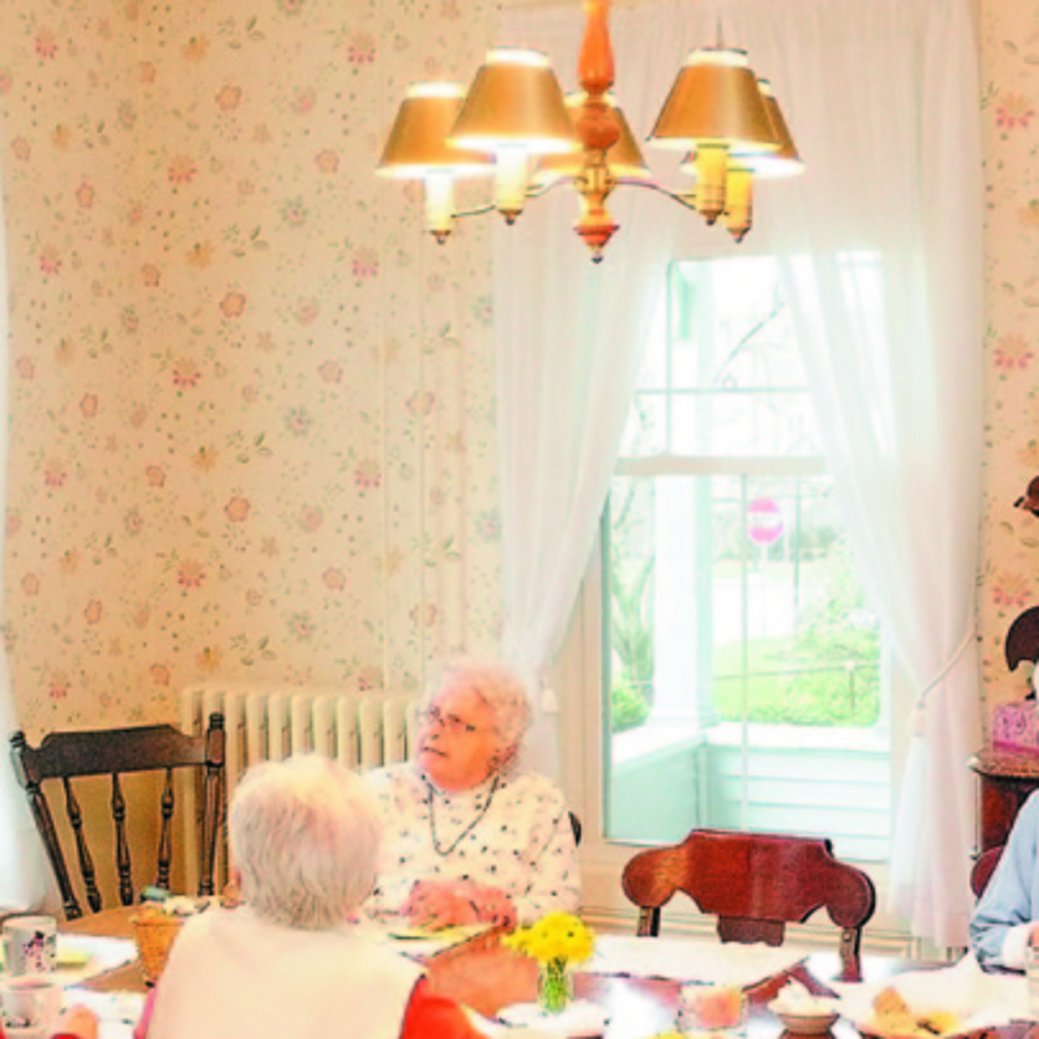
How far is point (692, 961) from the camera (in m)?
3.56
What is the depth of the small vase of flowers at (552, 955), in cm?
319.7
